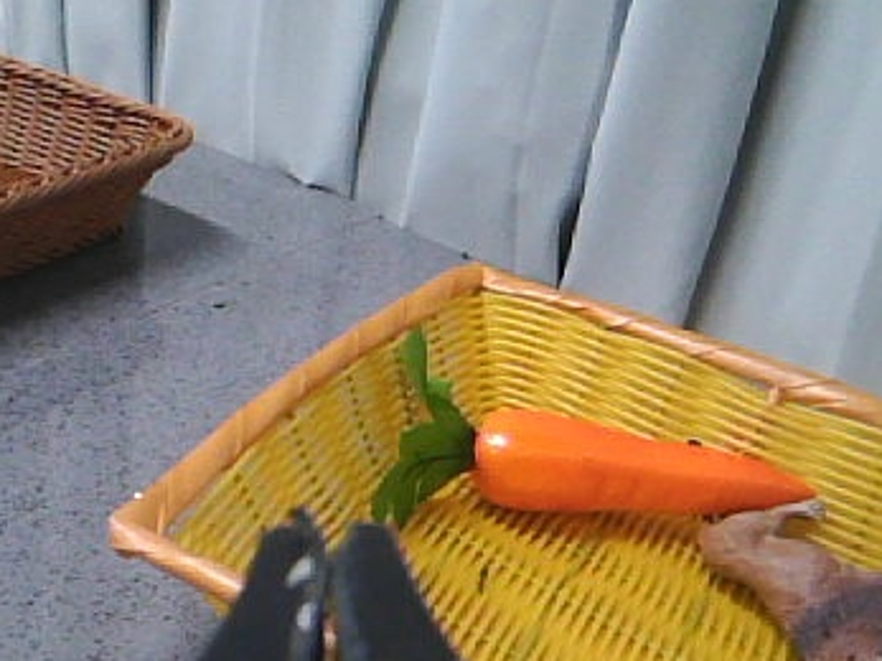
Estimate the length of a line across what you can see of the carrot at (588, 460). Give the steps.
Real span ≈ 16.2 cm
Opposite edges: (410, 428), (803, 500)
Apparent span = sqrt((803 - 410)^2 + (500 - 428)^2) = 400 px
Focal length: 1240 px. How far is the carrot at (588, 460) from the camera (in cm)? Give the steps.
Distance = focal length * real span / apparent span = 1240 * 16.2 / 400 = 50.2 cm
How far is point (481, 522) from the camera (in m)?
0.505
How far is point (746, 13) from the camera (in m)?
0.658
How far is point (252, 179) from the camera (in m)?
0.851
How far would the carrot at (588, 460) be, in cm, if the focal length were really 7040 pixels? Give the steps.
Distance = focal length * real span / apparent span = 7040 * 16.2 / 400 = 285.1 cm
